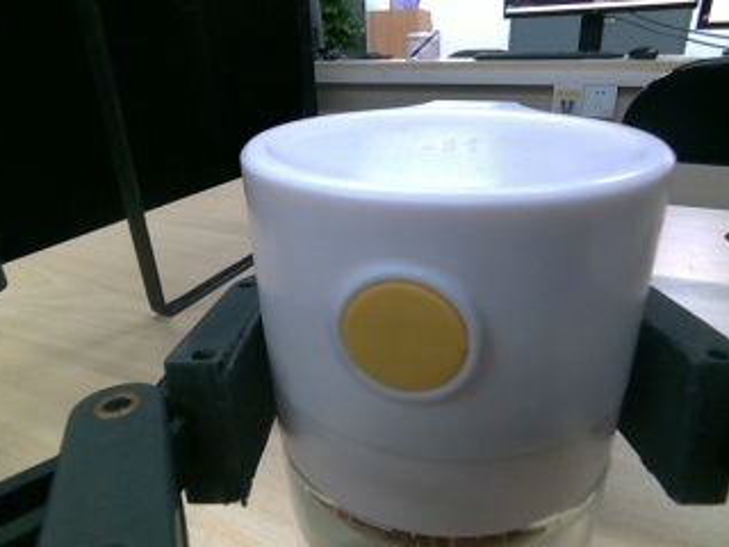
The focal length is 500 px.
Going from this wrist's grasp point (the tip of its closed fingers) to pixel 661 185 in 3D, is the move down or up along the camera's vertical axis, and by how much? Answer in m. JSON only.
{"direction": "up", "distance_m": 0.017}

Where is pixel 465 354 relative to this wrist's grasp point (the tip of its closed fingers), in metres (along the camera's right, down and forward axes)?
(-0.003, 0.003, -0.054)

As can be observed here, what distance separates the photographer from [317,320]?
0.063 meters

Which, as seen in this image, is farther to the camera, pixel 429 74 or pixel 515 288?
pixel 429 74

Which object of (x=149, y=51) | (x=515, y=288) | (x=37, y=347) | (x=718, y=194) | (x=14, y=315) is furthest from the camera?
(x=149, y=51)

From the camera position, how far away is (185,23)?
1468mm

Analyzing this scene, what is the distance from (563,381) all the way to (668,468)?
2.8 centimetres

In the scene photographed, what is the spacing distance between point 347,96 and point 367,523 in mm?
1712

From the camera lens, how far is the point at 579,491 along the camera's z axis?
0.074 metres

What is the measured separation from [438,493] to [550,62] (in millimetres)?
1524

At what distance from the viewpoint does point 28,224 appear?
122.0 cm

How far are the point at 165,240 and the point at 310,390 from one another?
0.410m

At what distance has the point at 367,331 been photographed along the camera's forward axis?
0.059 m

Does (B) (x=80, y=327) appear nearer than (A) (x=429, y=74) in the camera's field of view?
Yes

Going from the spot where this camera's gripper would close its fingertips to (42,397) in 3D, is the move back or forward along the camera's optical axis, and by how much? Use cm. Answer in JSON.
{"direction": "forward", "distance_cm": 13.4}

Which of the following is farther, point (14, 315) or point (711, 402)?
point (14, 315)

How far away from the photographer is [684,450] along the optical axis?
0.226 feet

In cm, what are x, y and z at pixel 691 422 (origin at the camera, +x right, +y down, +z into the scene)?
(4.7, 2.1, 6.7)

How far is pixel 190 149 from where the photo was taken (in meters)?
1.605

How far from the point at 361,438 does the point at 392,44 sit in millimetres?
4678

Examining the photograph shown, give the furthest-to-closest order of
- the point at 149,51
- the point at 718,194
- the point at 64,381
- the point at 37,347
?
the point at 149,51
the point at 718,194
the point at 37,347
the point at 64,381

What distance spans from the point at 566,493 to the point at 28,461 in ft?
0.718

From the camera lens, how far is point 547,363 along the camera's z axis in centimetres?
5.9

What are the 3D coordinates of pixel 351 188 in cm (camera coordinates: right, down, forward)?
(-0.1, -0.9, 5.4)

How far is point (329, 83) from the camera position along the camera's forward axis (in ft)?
5.483

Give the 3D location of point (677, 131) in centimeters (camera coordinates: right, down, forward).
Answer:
(51.6, -23.5, 77.9)

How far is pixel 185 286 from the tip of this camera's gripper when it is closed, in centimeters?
28.2
